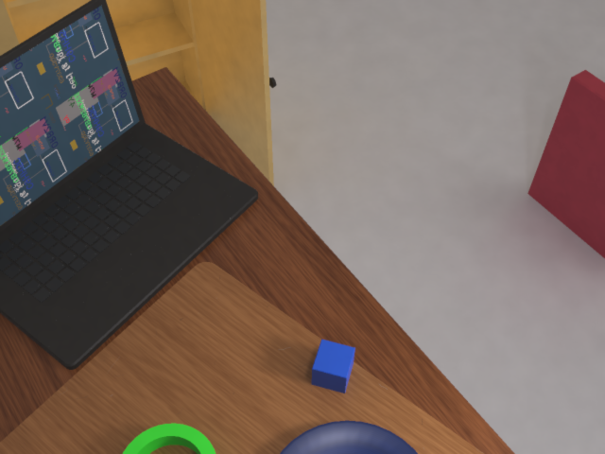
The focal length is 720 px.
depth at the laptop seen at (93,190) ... 98.5 centimeters
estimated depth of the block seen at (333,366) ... 79.0 centimeters
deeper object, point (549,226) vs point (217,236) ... Point (549,226)
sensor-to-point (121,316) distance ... 86.1 centimeters
